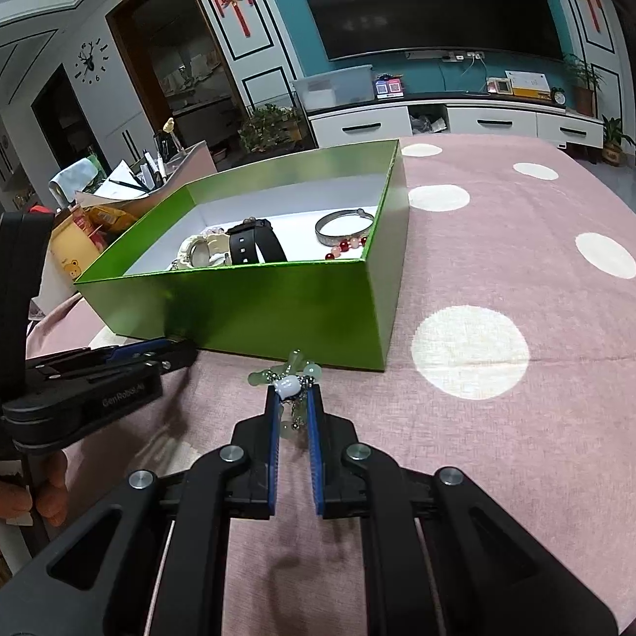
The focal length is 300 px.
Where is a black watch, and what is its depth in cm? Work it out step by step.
Position in the image: (251, 233)
Endpoints: (229, 246), (277, 237)
Size in the image = sqrt((277 - 229)^2 + (246 - 237)^2) = 49 px
True size ≈ 3.3 cm
Distance from the camera = focal length * true size / size in the image = 300 * 3.3 / 49 = 20.2 cm
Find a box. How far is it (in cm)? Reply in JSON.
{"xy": [333, 310], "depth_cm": 13.8}
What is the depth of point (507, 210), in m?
0.231
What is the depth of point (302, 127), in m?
1.725
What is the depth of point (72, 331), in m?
0.329
